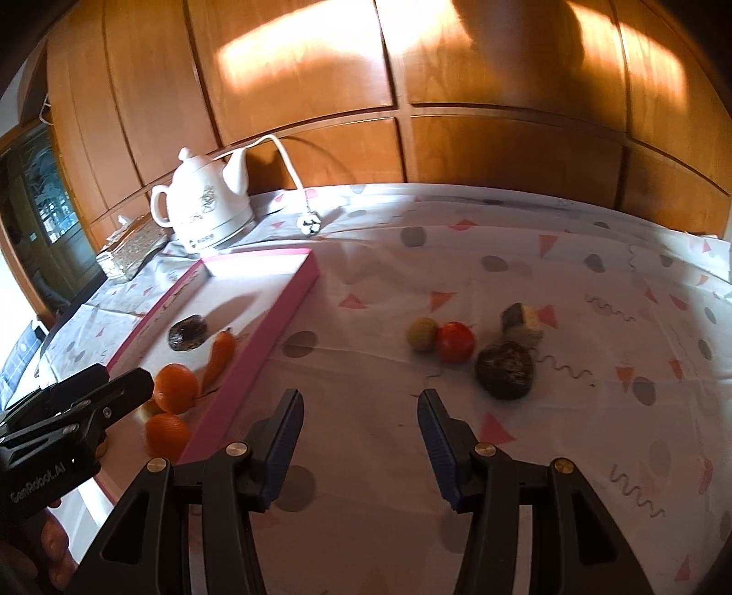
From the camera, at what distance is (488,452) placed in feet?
0.231

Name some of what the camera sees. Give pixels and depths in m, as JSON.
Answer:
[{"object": "dark round fruit", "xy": [504, 371], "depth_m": 0.164}, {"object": "wooden panelled wall", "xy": [411, 114], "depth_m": 0.348}, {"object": "red tomato", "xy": [454, 341], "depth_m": 0.191}, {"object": "patterned cloth", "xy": [457, 256], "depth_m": 0.293}, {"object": "yellow-green fruit", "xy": [421, 332], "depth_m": 0.201}]

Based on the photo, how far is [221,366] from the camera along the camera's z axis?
217 mm

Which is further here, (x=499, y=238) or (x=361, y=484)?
(x=499, y=238)

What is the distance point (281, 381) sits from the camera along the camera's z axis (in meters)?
0.208

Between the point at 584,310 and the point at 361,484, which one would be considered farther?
the point at 584,310

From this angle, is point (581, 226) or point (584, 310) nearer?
point (584, 310)

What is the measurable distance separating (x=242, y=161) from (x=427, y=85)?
0.319m

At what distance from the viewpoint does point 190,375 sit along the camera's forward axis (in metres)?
0.188

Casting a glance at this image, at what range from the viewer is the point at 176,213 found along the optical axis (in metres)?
0.382

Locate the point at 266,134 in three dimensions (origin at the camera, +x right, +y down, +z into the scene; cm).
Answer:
(-17.5, -34.9, 42.7)

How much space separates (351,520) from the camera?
12.8cm

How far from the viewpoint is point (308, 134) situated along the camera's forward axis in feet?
1.350

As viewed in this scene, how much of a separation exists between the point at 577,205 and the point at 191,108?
0.771 metres

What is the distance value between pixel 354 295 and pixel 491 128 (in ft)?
1.106

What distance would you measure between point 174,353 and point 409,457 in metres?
0.251

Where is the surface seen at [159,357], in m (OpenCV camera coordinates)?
(-0.218, 0.042, 0.250)

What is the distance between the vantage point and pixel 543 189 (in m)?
0.348
